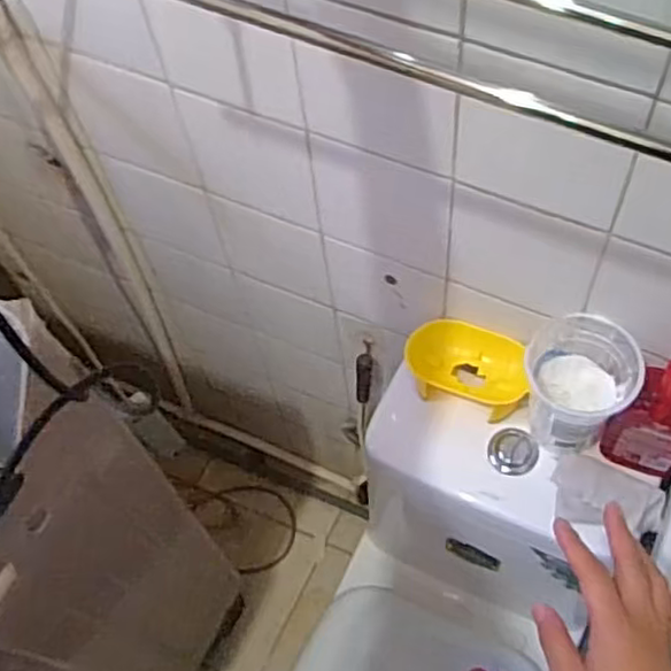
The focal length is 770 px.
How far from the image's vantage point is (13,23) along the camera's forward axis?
2.888 ft

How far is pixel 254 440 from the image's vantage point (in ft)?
5.53

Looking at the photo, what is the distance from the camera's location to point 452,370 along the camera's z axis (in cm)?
93.9

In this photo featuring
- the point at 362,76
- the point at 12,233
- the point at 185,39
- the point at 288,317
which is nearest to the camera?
the point at 362,76

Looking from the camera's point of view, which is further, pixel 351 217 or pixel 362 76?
pixel 351 217

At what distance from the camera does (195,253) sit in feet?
3.79

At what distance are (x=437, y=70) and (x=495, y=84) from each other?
0.05 meters

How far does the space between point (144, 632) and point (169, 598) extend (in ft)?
0.22

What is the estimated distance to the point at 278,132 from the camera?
2.671 ft

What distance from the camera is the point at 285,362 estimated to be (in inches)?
51.77

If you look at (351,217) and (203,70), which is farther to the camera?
(351,217)

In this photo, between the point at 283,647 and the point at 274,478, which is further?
the point at 274,478

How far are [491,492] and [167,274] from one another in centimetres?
62.0

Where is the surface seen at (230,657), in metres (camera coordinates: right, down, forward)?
(-0.206, 0.640, 1.538)

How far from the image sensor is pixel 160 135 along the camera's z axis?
0.91 metres

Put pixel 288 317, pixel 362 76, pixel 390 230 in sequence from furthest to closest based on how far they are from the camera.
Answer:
pixel 288 317 → pixel 390 230 → pixel 362 76

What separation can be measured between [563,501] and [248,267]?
1.691ft

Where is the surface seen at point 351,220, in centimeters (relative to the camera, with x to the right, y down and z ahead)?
(1.9, -12.7, 87.2)

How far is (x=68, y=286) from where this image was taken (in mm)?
1411

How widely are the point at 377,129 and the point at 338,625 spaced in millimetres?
678

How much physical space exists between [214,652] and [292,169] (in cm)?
102.7

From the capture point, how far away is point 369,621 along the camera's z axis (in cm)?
105.5

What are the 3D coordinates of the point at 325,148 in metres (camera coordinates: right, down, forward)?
(-0.007, -0.185, 0.795)
